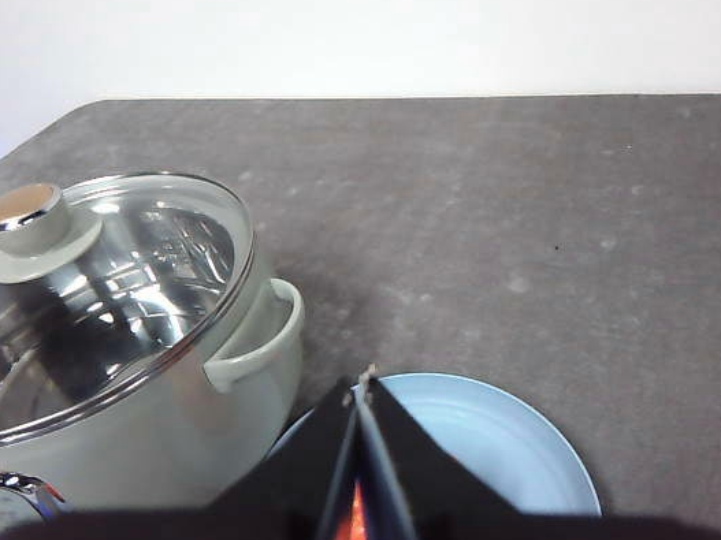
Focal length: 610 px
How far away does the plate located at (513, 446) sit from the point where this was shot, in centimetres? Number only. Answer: 38.3
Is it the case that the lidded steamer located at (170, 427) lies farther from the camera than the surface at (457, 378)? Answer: no
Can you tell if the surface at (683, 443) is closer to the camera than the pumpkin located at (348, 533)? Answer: no
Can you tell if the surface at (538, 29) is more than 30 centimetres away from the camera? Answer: yes
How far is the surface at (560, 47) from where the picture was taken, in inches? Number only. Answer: 27.9
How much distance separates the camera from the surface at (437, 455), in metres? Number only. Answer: 0.095
